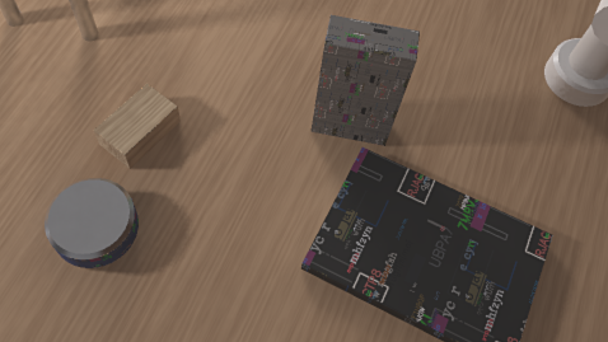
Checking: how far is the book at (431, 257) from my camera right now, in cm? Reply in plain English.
The camera is 64.5 cm from the book at (431, 257).

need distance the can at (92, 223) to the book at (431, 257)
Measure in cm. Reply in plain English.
Looks like 33.5 cm.

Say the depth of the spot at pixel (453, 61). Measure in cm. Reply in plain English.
Somewhere near 77.8 cm.

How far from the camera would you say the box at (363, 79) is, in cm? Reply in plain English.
About 61.3 cm from the camera.

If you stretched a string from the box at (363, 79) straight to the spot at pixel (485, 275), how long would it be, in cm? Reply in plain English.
Somewhere around 22.9 cm.

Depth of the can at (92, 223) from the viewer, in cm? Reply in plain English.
About 61.8 cm from the camera.

